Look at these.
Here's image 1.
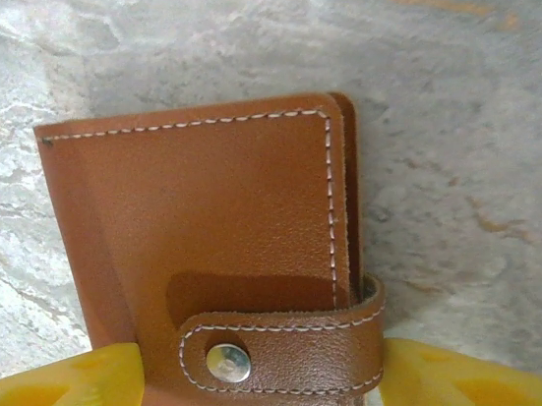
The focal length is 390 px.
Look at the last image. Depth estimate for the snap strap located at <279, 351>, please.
Looks like 77 mm.
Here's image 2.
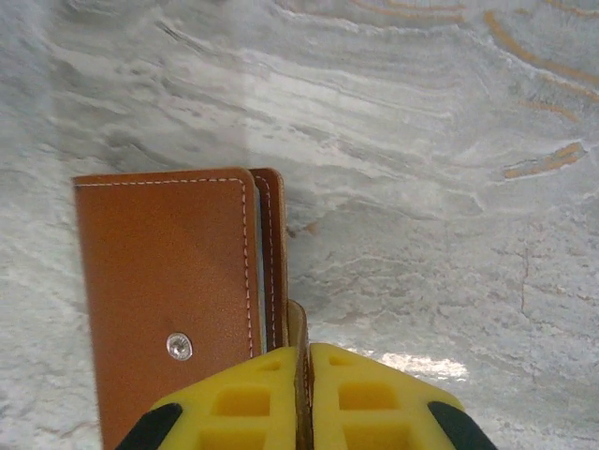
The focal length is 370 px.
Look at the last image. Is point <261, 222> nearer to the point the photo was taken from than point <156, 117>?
yes
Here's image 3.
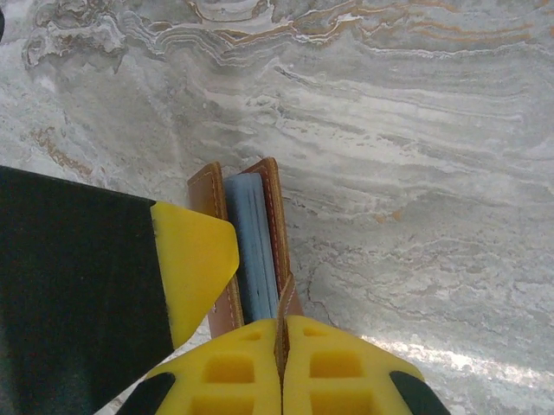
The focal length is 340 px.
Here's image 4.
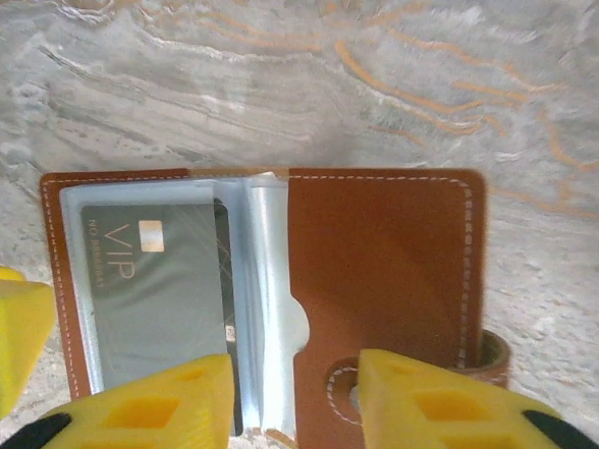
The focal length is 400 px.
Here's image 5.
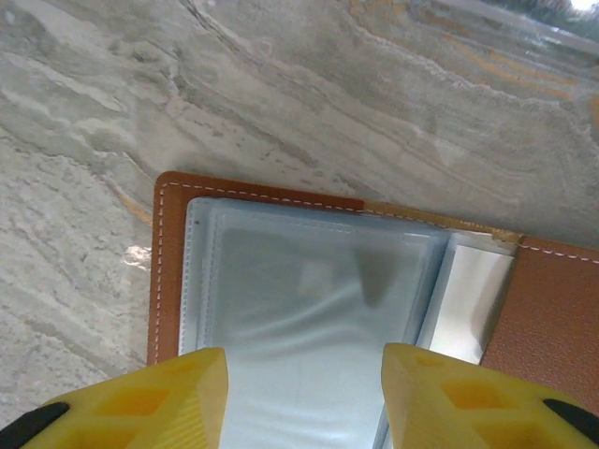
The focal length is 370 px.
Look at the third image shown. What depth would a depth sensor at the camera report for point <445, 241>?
I'd say 141 mm.
